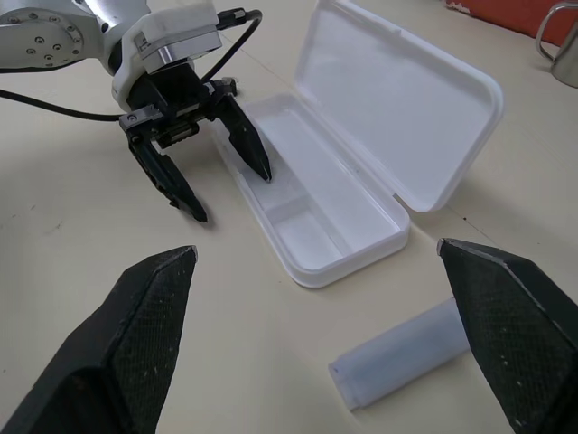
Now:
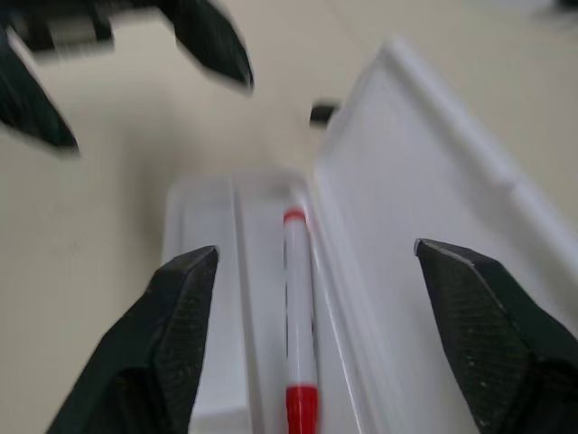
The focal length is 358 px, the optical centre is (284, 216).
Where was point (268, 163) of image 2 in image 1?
hidden
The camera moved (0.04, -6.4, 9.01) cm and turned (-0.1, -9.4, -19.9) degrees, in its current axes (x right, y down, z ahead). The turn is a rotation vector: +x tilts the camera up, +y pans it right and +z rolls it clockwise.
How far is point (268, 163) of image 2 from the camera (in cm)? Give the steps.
Match in image 1: hidden, so can't triangulate
Estimated depth ≈ 25.8 cm
